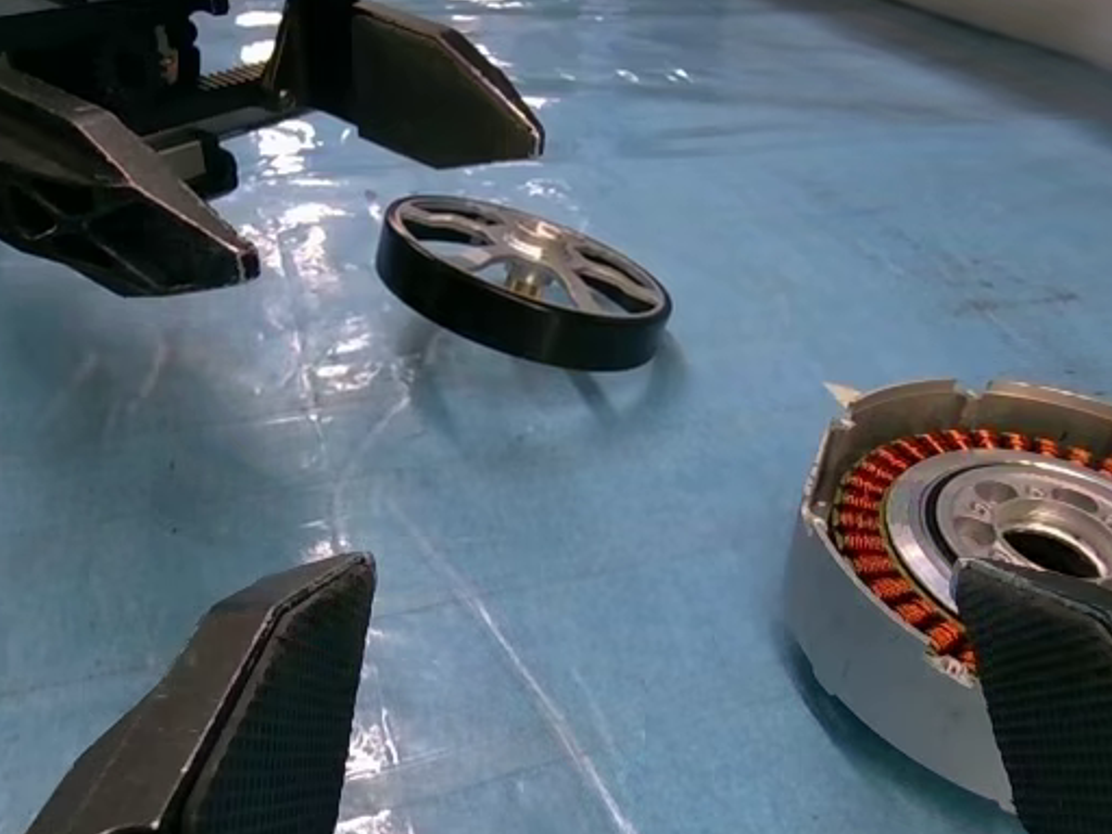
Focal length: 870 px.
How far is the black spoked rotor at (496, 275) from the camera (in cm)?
22.3
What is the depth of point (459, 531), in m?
0.186
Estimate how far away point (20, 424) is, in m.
0.210
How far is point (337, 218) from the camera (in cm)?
31.4
